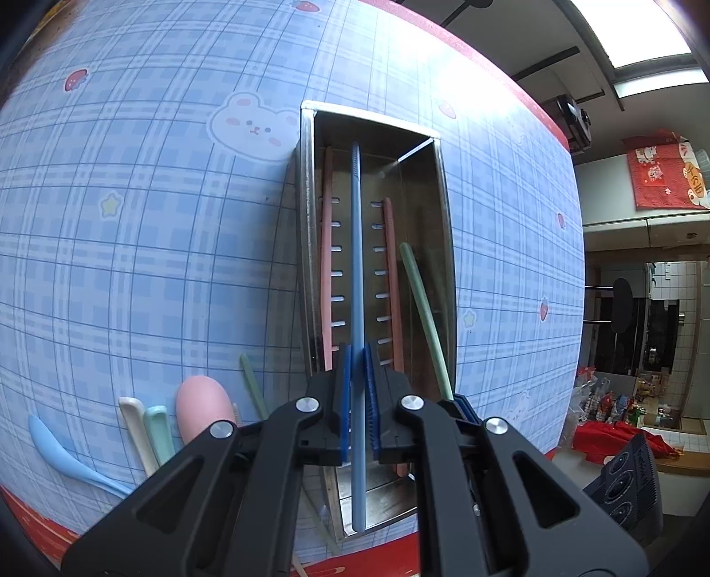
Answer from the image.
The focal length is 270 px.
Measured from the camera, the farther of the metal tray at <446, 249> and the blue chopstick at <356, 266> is the metal tray.
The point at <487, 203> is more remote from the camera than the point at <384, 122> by 100 mm.
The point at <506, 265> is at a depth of 253 mm.
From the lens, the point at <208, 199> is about 139 mm away.
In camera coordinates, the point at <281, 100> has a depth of 155 mm.
